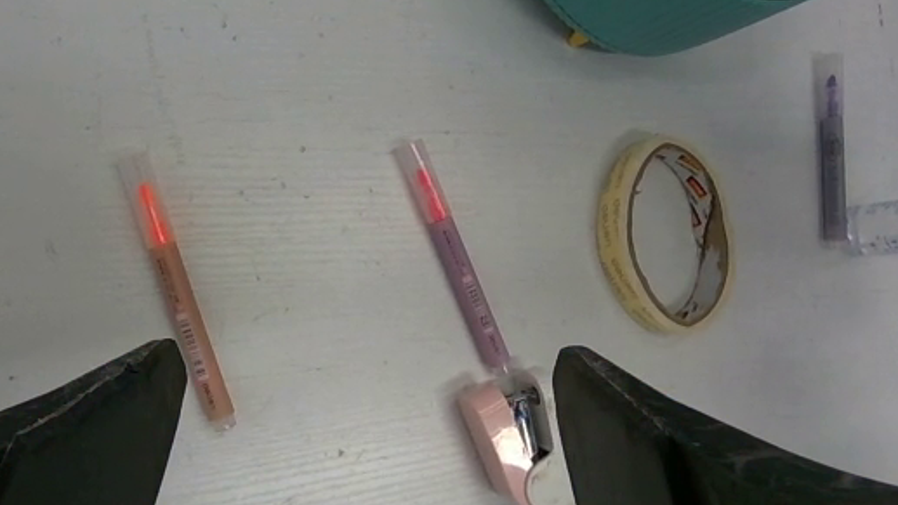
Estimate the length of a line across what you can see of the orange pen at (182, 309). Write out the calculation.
Physical size ~ 12.1 cm
Edge pixels: (130, 154), (223, 427)
Size in the image = sqrt((223 - 130)**2 + (427 - 154)**2) = 288 px
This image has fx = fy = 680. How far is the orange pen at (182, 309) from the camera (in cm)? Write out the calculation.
Distance from the camera = focal length * physical size / size in the image = 680 * 12.1 / 288 = 28.6 cm
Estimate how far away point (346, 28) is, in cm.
31.5
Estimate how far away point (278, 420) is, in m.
0.300
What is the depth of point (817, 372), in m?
0.413
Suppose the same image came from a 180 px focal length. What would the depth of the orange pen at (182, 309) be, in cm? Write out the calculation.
Distance from the camera = focal length * physical size / size in the image = 180 * 12.1 / 288 = 7.6 cm
